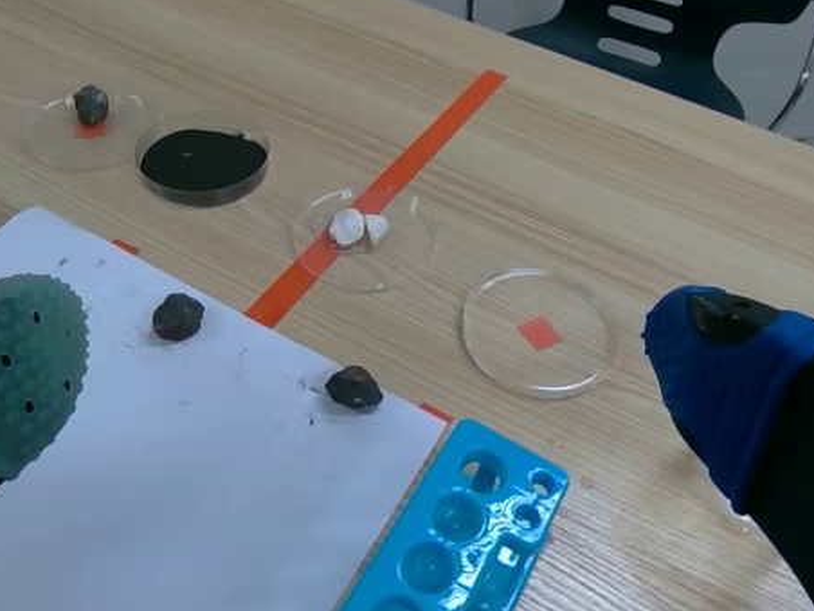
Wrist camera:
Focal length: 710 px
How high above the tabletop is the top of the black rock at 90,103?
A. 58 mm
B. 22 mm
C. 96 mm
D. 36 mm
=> B. 22 mm
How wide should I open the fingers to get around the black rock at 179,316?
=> 25 mm
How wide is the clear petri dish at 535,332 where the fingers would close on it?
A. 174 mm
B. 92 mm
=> B. 92 mm
